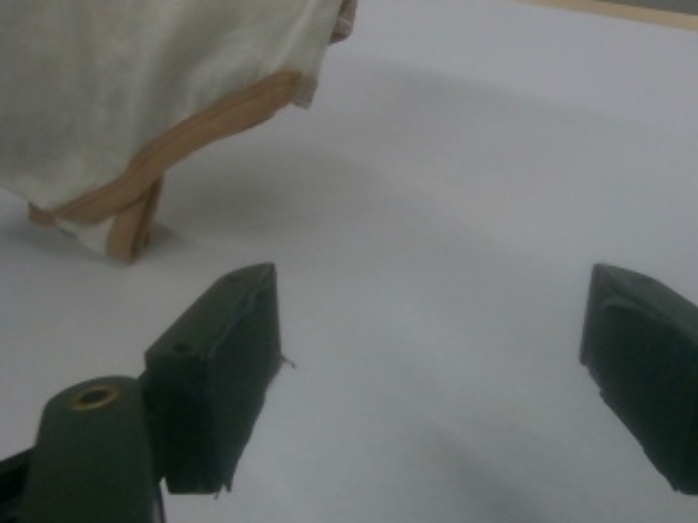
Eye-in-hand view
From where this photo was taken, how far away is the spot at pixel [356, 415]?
Around 15.7 cm
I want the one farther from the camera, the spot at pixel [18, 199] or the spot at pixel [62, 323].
The spot at pixel [18, 199]
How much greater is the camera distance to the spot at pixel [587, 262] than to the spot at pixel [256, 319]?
Around 10.1 cm
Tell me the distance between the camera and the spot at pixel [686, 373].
Around 6.6 cm
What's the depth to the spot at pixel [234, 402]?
Around 7.7 cm
